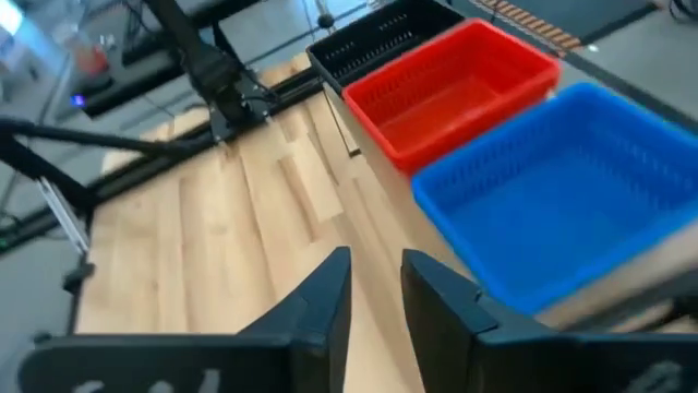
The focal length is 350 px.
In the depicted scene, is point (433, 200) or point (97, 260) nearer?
point (433, 200)

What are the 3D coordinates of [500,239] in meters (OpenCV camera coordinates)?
(0.116, 0.030, 0.270)

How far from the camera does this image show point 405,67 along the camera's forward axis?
1.170ft

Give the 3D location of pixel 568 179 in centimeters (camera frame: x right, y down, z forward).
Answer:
(17.5, -1.6, 27.8)

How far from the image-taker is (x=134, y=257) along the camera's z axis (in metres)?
0.619

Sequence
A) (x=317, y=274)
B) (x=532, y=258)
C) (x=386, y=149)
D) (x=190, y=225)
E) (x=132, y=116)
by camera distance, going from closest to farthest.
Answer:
(x=317, y=274) → (x=532, y=258) → (x=386, y=149) → (x=190, y=225) → (x=132, y=116)

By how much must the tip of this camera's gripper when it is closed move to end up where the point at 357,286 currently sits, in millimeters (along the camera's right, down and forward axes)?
(1, 94, 352)

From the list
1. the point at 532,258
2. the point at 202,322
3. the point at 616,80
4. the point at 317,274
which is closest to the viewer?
the point at 317,274

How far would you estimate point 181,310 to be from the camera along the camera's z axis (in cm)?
52.2

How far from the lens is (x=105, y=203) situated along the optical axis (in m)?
0.741

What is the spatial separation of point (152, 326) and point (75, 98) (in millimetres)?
738

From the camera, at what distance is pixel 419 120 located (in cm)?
38.2

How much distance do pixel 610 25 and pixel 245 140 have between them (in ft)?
5.620

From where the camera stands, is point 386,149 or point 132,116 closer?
point 386,149

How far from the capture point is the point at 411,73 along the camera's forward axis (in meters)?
0.364

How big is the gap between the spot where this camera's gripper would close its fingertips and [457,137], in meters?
0.198

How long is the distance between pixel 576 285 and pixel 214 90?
646mm

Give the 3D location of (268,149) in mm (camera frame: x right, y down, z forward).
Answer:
(-153, -99, 680)

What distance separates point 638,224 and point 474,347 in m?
0.260

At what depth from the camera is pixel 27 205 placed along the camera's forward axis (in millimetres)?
783

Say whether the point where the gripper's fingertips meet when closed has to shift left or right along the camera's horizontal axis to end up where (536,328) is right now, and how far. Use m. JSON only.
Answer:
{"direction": "right", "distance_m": 0.022}

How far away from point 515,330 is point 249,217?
1.859 feet

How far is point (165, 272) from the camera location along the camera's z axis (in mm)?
576

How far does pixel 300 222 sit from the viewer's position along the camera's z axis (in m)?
0.552

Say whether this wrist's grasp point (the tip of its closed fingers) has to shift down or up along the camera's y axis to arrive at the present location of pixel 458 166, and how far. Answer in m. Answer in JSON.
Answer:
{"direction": "up", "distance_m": 0.044}

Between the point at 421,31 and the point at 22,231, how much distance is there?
88.6 cm

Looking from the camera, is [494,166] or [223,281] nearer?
[494,166]
